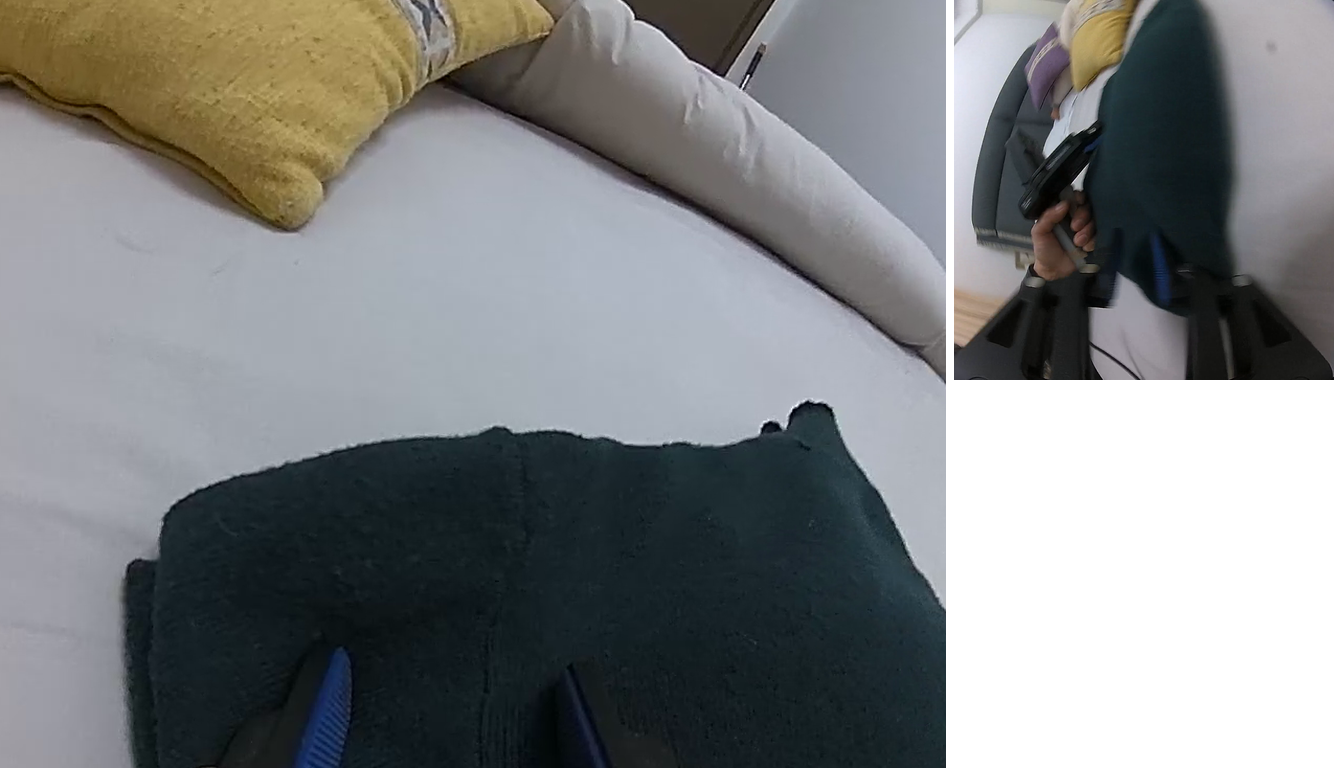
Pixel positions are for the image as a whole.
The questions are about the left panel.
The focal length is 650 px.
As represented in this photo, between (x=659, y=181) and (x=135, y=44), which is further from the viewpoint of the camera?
(x=659, y=181)

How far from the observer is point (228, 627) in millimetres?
103

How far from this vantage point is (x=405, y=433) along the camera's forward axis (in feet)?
0.570

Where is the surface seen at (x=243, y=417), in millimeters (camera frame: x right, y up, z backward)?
(-57, -7, -152)

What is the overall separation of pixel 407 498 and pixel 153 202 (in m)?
0.160

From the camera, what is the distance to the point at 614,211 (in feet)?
1.428

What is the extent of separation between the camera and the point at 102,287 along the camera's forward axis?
0.540 feet

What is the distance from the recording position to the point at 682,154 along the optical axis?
0.533 m

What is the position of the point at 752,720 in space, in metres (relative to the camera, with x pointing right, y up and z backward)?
(0.066, -0.074, -0.122)

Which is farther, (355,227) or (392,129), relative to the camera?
(392,129)

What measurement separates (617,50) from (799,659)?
501mm

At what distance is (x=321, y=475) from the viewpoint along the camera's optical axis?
128mm

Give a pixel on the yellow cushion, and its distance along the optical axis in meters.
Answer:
[174, 16], 0.220 meters

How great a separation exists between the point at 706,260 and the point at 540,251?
20.0 cm

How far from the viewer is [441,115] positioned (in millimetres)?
442

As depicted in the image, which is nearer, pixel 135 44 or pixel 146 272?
pixel 146 272

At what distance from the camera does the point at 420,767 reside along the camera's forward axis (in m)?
0.100

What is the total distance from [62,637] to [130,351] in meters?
0.082
